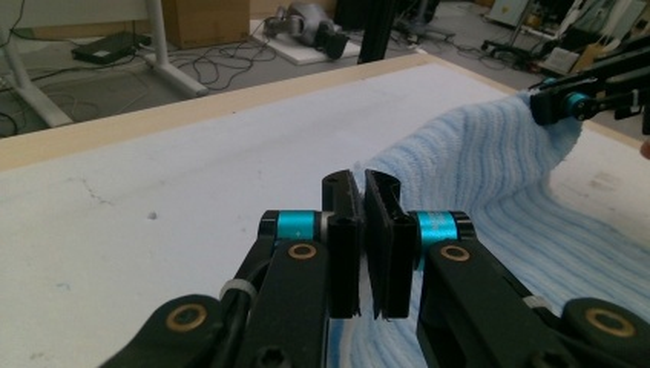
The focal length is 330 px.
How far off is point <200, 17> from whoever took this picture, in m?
Around 2.028 meters
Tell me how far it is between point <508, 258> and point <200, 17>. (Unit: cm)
Around 227.6 centimeters
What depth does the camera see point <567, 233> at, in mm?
Around 262 millimeters
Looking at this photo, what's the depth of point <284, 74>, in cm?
Around 201.8 centimeters
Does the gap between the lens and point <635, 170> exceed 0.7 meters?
No
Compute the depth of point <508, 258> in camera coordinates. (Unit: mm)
Around 232 millimeters
